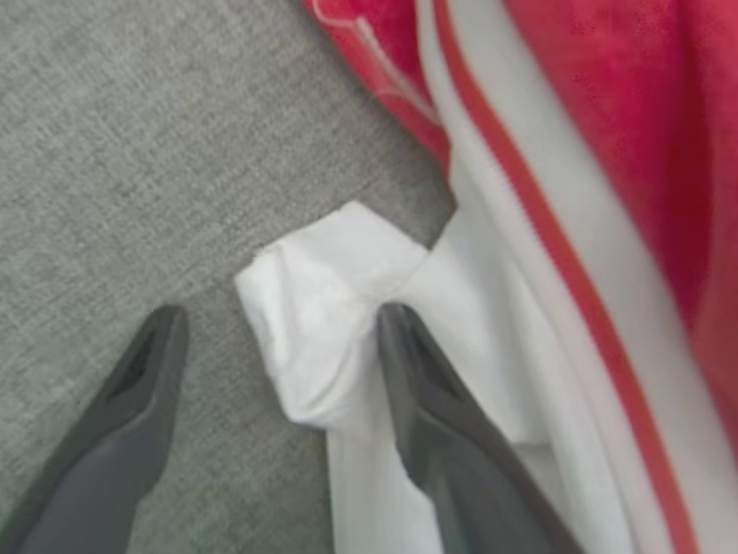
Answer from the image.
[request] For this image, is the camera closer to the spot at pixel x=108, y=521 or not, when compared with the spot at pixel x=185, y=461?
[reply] Yes.
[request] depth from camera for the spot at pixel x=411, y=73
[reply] 10.0 centimetres.
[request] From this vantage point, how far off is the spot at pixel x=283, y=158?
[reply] 9.8 centimetres.
